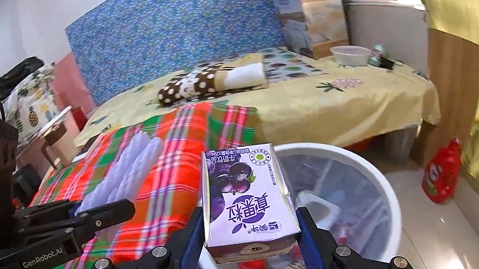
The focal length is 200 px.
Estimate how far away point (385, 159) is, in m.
0.889
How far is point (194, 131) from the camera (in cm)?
42.1
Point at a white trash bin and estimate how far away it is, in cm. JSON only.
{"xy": [379, 174], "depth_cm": 22.2}
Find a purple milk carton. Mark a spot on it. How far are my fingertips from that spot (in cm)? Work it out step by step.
Where the fingertips would meet: pixel (249, 218), depth ~ 12.9 cm
Purple milk carton: pixel (247, 197), depth ~ 11.5 cm
Forward = object depth - fingertip depth = 11.5 - 12.9 = -1.4 cm
Right of the fingertips ~ -0.1 cm
Down from the fingertips ~ -1.6 cm
Straight-line distance = sqrt(forward**2 + right**2 + down**2) = sqrt((-1.4)**2 + (-0.1)**2 + (-1.6)**2) = 2.1 cm
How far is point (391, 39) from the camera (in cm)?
70.6
